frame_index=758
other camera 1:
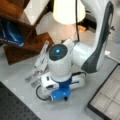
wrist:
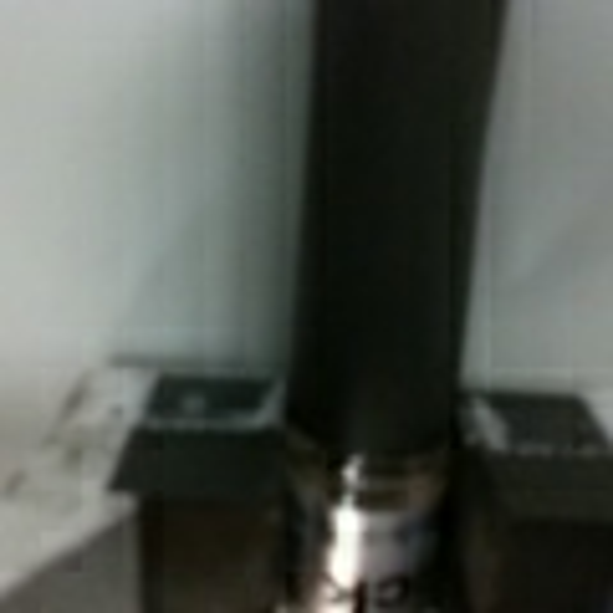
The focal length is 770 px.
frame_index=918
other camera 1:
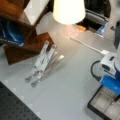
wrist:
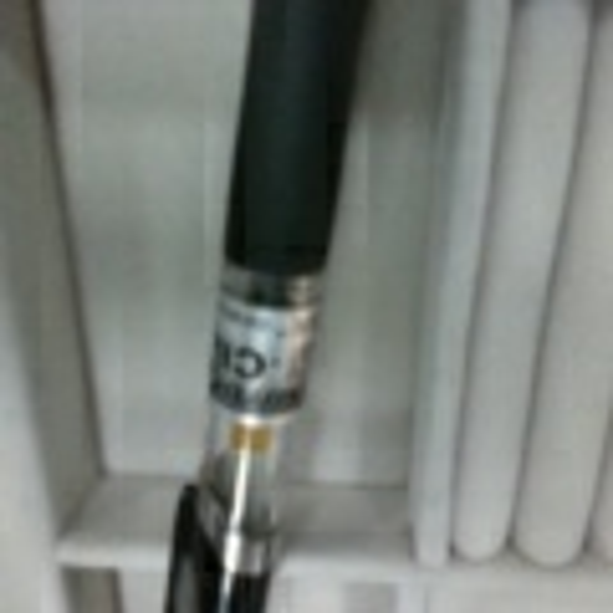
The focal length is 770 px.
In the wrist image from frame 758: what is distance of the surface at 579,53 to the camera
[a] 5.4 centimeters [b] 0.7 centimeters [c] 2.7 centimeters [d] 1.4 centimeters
[a] 5.4 centimeters
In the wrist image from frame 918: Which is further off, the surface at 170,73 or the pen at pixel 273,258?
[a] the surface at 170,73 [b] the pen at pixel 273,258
[a] the surface at 170,73
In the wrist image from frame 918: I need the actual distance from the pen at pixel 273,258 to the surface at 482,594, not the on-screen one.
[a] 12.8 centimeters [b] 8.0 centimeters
[b] 8.0 centimeters
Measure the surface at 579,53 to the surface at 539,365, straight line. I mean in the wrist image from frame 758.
2.3 centimeters
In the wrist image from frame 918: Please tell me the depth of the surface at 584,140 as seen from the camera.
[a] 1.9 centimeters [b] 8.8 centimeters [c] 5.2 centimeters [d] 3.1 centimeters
[b] 8.8 centimeters
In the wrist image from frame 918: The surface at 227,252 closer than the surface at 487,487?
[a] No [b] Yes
[b] Yes
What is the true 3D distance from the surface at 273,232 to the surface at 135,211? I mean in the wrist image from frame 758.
1.0 centimeters
